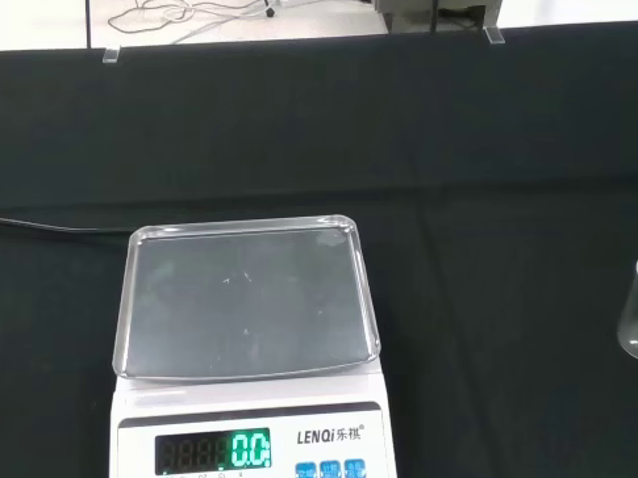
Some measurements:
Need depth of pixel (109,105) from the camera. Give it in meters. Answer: 0.926
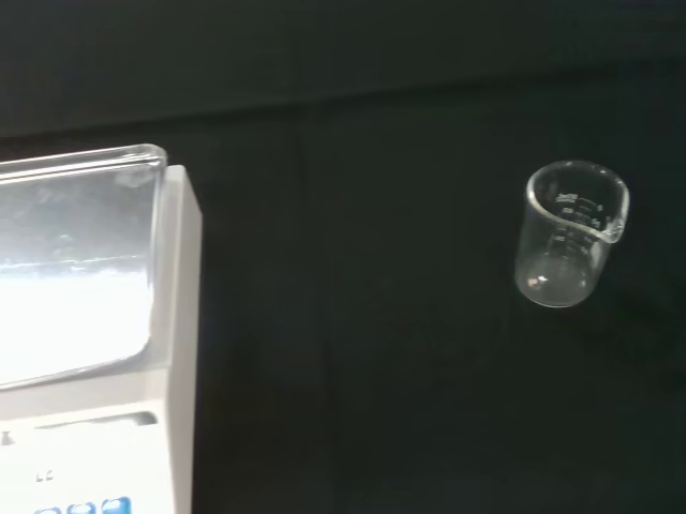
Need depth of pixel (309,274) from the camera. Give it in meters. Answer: 0.433
